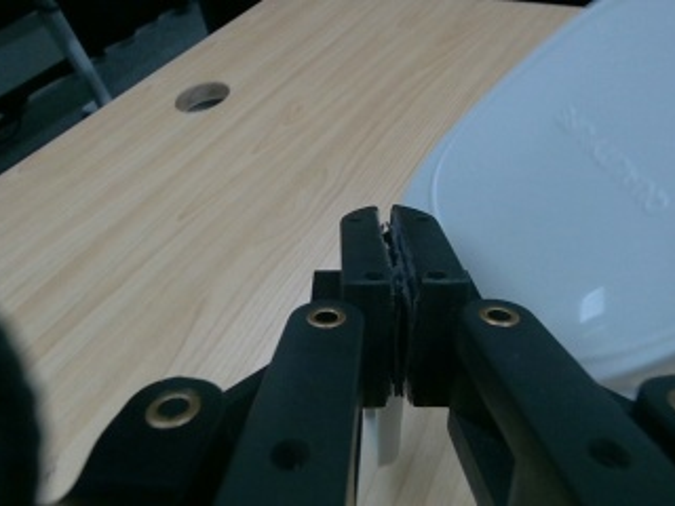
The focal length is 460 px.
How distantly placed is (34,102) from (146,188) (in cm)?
186.3

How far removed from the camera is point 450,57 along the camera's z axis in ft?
1.286

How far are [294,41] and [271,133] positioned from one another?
6.41 inches

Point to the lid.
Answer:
(625, 178)

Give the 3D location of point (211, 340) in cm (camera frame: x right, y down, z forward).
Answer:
(-6.3, 4.4, 23.2)

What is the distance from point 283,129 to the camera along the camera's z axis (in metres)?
0.350

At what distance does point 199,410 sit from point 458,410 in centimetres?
4.4

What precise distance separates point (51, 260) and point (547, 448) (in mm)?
312

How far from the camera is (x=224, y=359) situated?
0.223 metres

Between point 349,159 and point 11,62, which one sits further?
point 11,62

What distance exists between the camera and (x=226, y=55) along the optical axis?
1.492ft

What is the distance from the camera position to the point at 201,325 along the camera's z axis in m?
0.239

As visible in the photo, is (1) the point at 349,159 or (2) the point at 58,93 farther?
(2) the point at 58,93

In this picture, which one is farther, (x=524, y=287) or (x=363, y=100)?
(x=363, y=100)

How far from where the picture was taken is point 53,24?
56.03 inches

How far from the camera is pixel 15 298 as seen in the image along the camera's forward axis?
0.889 feet

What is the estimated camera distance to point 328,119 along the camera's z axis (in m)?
0.351

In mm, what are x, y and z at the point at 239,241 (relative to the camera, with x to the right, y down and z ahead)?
(-58, -7, 275)
